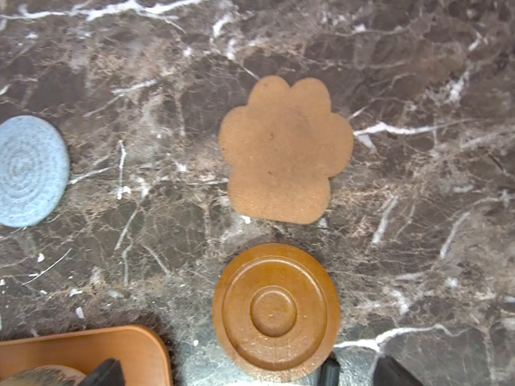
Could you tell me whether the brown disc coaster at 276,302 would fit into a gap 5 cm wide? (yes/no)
no

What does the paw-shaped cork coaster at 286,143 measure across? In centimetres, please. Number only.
11.6

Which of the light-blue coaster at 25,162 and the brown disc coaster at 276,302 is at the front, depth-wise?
brown disc coaster

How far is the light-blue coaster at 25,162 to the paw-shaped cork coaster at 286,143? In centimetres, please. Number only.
26.5

